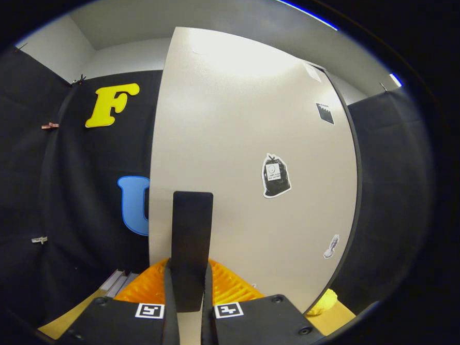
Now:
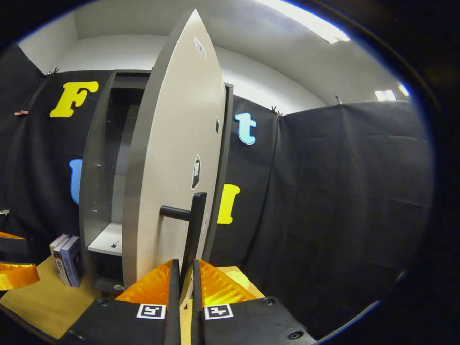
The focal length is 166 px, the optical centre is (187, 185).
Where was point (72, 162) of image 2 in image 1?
[121, 180]
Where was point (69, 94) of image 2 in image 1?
[105, 100]
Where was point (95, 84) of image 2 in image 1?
[135, 85]
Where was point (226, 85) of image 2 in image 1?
[317, 66]
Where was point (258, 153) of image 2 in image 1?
hidden
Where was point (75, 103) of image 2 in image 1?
[115, 109]
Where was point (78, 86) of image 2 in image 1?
[114, 90]
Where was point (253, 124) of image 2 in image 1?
hidden
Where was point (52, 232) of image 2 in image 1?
[102, 262]
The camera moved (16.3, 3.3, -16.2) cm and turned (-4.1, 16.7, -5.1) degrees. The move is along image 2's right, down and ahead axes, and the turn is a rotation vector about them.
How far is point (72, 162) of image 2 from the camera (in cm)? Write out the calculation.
In image 1: (121, 180)
Lens distortion: too large to triangulate
Depth by eye ≈ 74.9 cm
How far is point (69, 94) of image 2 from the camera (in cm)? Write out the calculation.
In image 1: (105, 100)
Lens distortion: too large to triangulate
Depth by eye ≈ 68.7 cm
